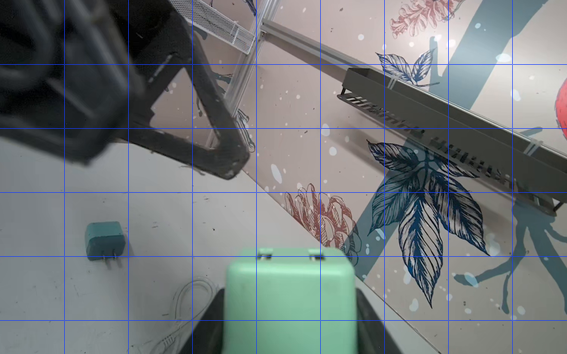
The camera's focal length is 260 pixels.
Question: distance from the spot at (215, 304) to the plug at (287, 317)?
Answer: 1.0 in

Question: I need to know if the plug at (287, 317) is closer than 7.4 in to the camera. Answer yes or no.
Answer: yes

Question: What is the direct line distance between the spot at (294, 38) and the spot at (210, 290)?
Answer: 25.1 in

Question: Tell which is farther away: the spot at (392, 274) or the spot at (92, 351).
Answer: the spot at (392, 274)

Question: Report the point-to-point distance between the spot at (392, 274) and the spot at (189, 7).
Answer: 30.7 in

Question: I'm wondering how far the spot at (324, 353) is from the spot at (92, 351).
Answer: 12.7 in

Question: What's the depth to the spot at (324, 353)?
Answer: 3.0 in

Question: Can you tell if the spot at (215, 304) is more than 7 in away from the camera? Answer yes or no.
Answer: no

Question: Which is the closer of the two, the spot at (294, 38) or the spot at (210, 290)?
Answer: the spot at (210, 290)

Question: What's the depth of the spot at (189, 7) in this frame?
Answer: 23.5 in

